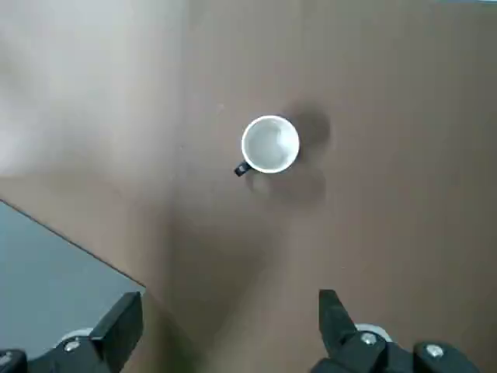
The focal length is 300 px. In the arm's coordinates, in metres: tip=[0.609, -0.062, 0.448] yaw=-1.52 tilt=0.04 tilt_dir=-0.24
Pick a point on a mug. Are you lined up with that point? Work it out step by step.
Mug: at (270, 144)
Going straight down, the gripper lands at: (243, 198)
Offset right in the picture ≈ 0.053 m
Offset up in the picture ≈ 0.105 m
Picture right, in the arm's axes = (cos(yaw), sin(yaw)) = (cos(-1.52), sin(-1.52)) = (0.051, -0.999)
Picture up, in the arm's axes = (-sin(yaw), cos(yaw)) = (0.999, 0.051)
Move = offset right × picture right + offset up × picture up = 0.053 × (0.051, -0.999) + 0.105 × (0.999, 0.051) = (0.108, -0.048) m
Target = tip + move = (0.609, -0.062) + (0.108, -0.048) = (0.717, -0.110) m
Distance to move = √(0.108² + (-0.048)²) = 0.118 m
Lined up (within 0.02 m)? 0.118 ≥ 0.02, so no
